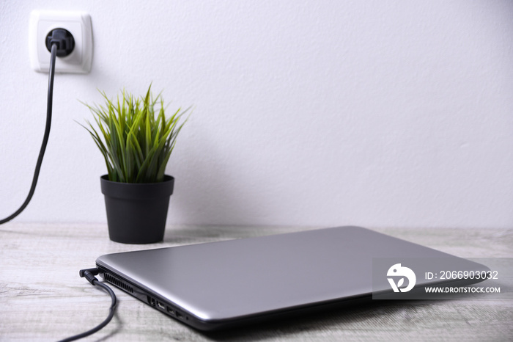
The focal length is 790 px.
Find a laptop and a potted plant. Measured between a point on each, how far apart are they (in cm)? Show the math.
Laptop: at (269, 274), depth ≈ 83.5 cm
Potted plant: at (135, 163), depth ≈ 100.7 cm
Offset in the image plane ≈ 20.7 cm
Depth offset = 100.7 − 83.5 = 17.2 cm
Total distance = √(offset in the image plane² + depth offset²) = √(20.7² + 17.2²) = 26.9 cm
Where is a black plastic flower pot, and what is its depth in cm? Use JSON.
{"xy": [136, 210], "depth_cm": 100.5}
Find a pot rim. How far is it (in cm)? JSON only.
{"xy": [137, 188], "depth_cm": 99.6}
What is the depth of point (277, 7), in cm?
112.4
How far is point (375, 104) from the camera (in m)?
1.162
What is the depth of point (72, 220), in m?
1.121
